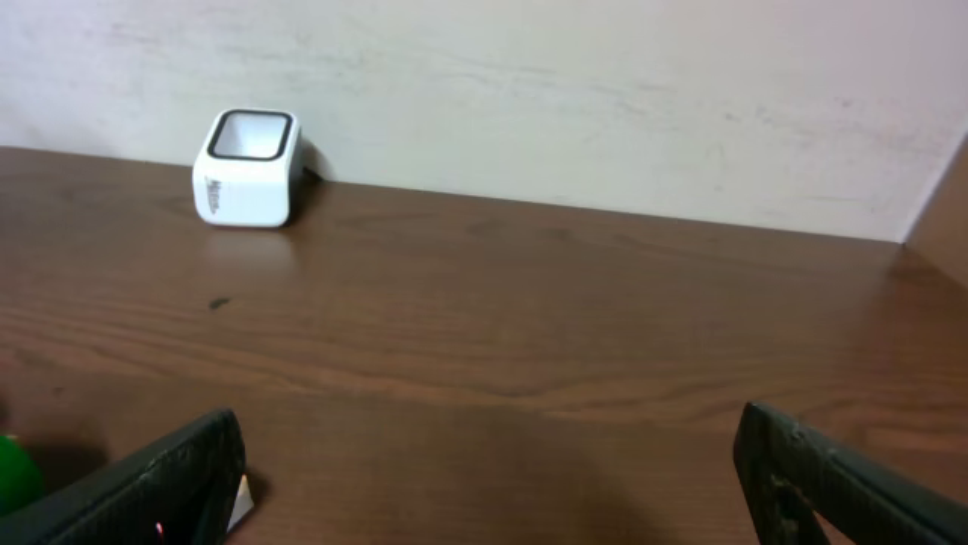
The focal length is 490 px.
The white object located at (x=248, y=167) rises 84 mm from the table.
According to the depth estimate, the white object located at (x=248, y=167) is 460 mm from the camera.
